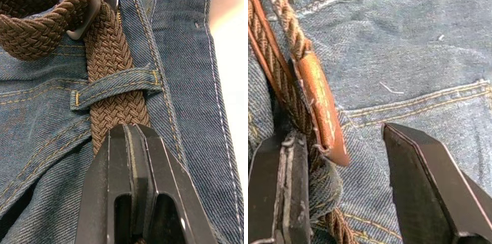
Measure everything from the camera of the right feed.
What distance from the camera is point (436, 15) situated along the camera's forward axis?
252mm

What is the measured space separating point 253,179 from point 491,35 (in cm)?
26.3

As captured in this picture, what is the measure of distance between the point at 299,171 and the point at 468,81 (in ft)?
0.704

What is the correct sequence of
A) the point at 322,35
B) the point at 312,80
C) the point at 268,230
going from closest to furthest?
the point at 268,230
the point at 312,80
the point at 322,35

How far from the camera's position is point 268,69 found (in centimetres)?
8.7

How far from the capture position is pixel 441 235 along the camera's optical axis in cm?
6.7

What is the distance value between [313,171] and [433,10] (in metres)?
0.196

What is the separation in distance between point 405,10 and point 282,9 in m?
0.161

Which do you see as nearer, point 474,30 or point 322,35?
point 322,35

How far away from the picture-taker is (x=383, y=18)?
0.217 meters

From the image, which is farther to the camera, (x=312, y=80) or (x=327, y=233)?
(x=327, y=233)

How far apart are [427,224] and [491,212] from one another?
0.044ft

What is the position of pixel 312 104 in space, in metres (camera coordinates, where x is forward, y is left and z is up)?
(0.084, 0.015, 0.005)

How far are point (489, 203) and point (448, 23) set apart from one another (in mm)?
212

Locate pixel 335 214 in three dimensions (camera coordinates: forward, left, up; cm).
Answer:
(10.1, 1.1, -2.8)

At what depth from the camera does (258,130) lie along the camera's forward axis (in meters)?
0.084

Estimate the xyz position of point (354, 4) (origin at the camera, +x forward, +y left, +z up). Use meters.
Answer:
(0.202, 0.010, 0.072)

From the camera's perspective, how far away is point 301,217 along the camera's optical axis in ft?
0.206

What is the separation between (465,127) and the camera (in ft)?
0.799

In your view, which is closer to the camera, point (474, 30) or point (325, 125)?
point (325, 125)

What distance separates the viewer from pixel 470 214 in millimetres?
66

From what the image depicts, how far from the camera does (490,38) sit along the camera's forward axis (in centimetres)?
28.3

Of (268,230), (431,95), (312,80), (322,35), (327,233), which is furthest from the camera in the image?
(431,95)
